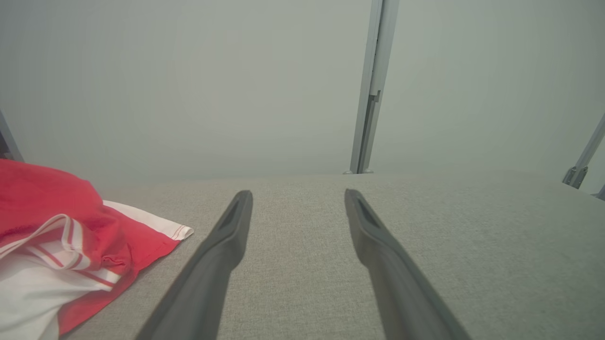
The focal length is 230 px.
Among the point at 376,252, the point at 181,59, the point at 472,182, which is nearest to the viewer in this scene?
the point at 376,252

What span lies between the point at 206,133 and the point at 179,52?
0.209 meters

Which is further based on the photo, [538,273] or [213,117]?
[213,117]

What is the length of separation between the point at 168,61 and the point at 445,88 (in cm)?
78.5

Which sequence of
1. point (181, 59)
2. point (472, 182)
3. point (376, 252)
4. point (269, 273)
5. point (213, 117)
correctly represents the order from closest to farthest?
point (376, 252) < point (269, 273) < point (472, 182) < point (181, 59) < point (213, 117)

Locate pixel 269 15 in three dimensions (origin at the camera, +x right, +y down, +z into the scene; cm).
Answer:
(-8.2, -40.0, 55.5)

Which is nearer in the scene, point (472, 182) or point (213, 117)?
point (472, 182)

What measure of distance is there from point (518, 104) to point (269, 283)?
0.998m

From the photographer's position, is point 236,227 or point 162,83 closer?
point 236,227

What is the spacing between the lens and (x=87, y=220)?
21.9cm

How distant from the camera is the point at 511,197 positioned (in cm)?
41.3

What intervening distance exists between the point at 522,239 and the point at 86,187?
54.8 cm

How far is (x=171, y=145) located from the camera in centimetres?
64.6

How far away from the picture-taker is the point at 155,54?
545 millimetres

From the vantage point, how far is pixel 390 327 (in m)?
0.062

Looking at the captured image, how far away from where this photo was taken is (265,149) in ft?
2.306

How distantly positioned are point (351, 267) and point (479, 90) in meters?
0.794

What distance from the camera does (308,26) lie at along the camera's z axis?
0.581 meters

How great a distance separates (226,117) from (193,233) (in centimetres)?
43.4

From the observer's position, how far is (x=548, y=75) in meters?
0.724

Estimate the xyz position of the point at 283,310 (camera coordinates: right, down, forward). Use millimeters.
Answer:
(-18, 118, 207)

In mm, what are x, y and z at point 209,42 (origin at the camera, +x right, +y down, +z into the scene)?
(-230, -335, 557)

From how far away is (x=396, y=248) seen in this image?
0.072 meters
